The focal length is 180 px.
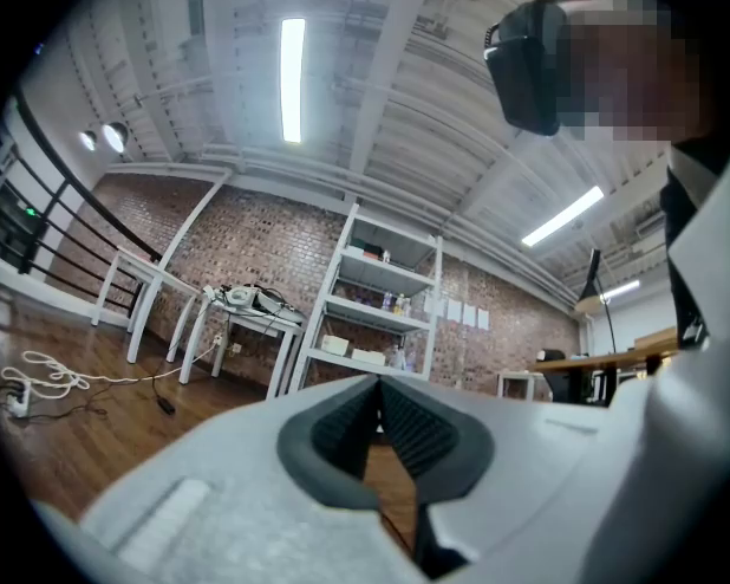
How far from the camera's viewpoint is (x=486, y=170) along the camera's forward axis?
1593 mm

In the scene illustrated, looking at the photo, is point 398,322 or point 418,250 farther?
point 418,250

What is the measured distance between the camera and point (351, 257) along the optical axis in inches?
55.81

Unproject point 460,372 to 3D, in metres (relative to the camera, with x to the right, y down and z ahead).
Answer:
(1.144, 0.985, 1.897)

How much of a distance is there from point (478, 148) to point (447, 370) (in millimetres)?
2529

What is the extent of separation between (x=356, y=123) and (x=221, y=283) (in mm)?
2270

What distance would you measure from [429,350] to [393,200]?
5.743 feet

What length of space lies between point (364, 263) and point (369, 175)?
58.16 inches

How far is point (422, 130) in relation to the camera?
1425mm

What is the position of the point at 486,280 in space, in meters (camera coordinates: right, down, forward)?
(1.857, -0.167, 2.418)

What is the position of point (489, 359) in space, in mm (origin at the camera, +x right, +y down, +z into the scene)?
(1678, 928, 2034)

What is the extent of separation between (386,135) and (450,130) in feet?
2.27

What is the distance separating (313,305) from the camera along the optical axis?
1778 mm

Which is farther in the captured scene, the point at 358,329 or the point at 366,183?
the point at 366,183

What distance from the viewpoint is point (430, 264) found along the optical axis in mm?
2271

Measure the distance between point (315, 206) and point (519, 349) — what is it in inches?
144.51

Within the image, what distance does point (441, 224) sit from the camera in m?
2.16

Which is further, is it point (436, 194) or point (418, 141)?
point (436, 194)

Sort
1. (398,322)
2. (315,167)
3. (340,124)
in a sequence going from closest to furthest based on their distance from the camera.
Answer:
(398,322) → (340,124) → (315,167)

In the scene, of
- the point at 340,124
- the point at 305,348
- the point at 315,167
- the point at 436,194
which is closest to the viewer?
the point at 305,348

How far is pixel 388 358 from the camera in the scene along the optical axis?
1779mm

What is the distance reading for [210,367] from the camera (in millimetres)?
1329

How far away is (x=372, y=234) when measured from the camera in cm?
173.6
